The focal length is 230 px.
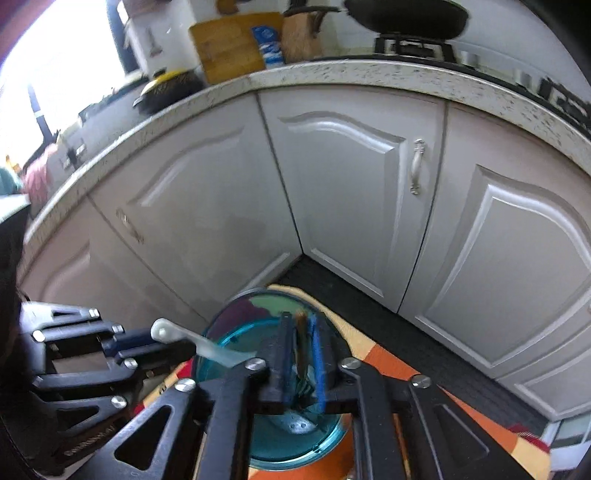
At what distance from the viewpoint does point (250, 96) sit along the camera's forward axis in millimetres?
451

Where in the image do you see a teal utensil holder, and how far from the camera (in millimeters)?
[281,443], 126 millimeters

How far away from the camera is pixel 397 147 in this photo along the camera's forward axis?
32.6cm

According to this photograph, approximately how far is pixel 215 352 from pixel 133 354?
0.06 m

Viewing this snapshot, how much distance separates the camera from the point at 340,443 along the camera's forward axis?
185 mm

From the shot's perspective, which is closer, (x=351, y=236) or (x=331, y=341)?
(x=331, y=341)

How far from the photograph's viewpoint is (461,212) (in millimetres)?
309

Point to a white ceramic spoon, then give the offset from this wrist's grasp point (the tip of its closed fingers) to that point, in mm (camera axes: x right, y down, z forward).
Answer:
(207, 347), offset (-63, 22, 11)

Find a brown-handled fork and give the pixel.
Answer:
(301, 340)

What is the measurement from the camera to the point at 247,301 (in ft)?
0.52

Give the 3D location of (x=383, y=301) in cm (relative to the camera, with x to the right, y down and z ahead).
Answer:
(29.2, 13.2, 72.2)

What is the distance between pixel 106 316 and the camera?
0.44 m

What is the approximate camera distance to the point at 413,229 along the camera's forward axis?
0.43 m

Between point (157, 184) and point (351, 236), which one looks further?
point (351, 236)

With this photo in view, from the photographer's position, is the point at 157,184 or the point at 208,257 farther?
the point at 208,257

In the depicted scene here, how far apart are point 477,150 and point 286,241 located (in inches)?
27.82

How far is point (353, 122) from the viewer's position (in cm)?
35.3

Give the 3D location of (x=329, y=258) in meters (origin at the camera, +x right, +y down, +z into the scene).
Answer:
(0.116, -0.014, 0.814)

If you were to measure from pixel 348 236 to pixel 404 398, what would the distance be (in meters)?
0.59

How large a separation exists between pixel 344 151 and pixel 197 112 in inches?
12.92
